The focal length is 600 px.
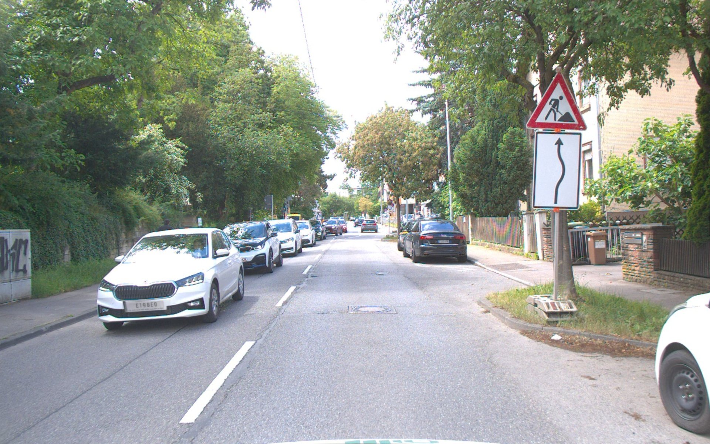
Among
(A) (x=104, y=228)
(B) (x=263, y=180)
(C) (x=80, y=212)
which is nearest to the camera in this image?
(C) (x=80, y=212)

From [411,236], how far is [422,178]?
1669 centimetres

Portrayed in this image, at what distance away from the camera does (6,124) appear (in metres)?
12.9

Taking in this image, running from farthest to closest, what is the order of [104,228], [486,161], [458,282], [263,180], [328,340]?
[263,180], [486,161], [104,228], [458,282], [328,340]

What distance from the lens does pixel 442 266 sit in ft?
62.7

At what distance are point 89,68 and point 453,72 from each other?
965 centimetres

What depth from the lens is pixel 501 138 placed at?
2890 centimetres

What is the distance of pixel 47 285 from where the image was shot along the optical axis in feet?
44.6

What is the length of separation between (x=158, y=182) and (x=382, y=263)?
57.4 ft

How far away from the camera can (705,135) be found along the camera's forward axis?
430 inches

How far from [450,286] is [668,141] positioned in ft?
28.3

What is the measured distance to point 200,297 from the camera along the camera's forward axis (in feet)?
29.6

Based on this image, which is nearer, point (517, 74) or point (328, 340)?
point (328, 340)

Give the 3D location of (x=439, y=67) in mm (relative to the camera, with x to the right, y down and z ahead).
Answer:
(1315, -2395, 9964)

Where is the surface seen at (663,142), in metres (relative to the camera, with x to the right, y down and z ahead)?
(8.82, -2.11, 17.38)

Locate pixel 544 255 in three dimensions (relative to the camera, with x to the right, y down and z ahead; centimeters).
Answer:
(590, 113, 1915)

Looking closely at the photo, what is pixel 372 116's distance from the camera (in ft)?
130

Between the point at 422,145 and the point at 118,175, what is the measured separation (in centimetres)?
1971

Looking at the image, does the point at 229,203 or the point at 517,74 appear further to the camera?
the point at 229,203

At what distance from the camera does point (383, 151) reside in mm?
38698

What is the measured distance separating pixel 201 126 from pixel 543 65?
30.9m

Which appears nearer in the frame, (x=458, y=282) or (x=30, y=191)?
(x=458, y=282)

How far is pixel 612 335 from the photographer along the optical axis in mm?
7233
